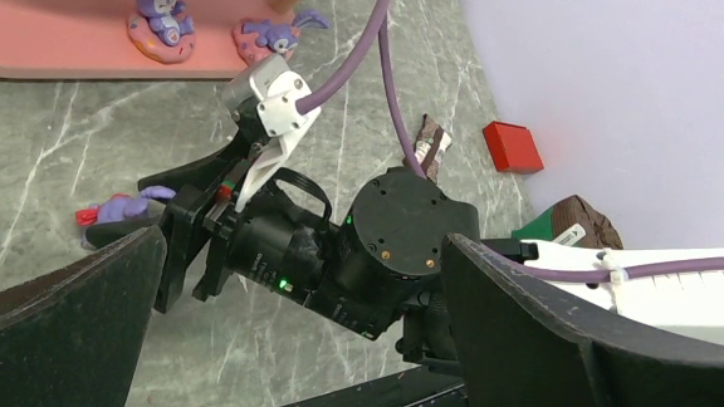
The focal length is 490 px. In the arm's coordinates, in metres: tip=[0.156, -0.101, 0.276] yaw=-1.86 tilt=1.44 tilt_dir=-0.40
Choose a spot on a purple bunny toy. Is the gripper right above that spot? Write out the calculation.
Purple bunny toy: pixel (122, 207)
Going straight down, the gripper lands at: (60, 360)
Error right in the image ≈ 0.006 m
Error up in the image ≈ 0.102 m
Image right, in the arm's axes = (cos(yaw), sin(yaw)) = (cos(-1.86), sin(-1.86)) = (-0.285, -0.958)
Image up, in the arm's axes = (-sin(yaw), cos(yaw)) = (0.958, -0.285)
Move = error right · image right + error up · image up = 0.006 · (-0.285, -0.958) + 0.102 · (0.958, -0.285) = (0.096, -0.035) m
Target = tip + move = (0.156, -0.101) + (0.096, -0.035) = (0.252, -0.136) m
Length of the move = √(0.096² + (-0.035)²) = 0.102 m
Lined up (within 0.02 m)? 0.102 ≥ 0.02, so no
